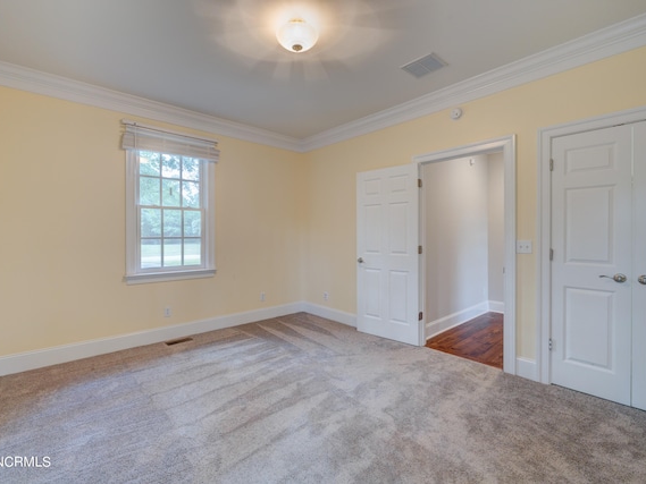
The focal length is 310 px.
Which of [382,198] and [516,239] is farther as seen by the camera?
[382,198]

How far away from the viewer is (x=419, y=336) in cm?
366

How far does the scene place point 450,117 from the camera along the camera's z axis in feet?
11.1

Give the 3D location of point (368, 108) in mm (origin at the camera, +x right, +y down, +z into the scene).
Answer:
(534, -1592, 3764)

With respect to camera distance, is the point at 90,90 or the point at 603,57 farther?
the point at 90,90

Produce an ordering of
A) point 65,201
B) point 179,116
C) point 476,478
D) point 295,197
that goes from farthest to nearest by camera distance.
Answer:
1. point 295,197
2. point 179,116
3. point 65,201
4. point 476,478

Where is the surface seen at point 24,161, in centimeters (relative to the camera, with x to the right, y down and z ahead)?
(-280, -76, 285)

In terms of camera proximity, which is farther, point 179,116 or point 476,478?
point 179,116

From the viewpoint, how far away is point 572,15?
2.23 m

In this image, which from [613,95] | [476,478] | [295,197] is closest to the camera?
[476,478]

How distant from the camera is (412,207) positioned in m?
3.68

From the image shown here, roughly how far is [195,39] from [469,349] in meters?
4.00

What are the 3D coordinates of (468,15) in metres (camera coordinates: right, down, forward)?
(1.00, -1.56, 2.21)

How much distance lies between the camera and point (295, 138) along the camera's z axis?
195 inches

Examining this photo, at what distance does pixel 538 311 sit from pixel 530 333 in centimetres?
23

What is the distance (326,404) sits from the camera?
7.88 feet

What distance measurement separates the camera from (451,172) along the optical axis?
443 cm

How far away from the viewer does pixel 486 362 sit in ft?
10.7

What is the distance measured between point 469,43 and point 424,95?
2.96 feet

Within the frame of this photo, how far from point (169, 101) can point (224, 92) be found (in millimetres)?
742

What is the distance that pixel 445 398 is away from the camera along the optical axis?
2.51 meters

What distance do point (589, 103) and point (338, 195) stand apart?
2.82 m

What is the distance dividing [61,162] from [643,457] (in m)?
5.03
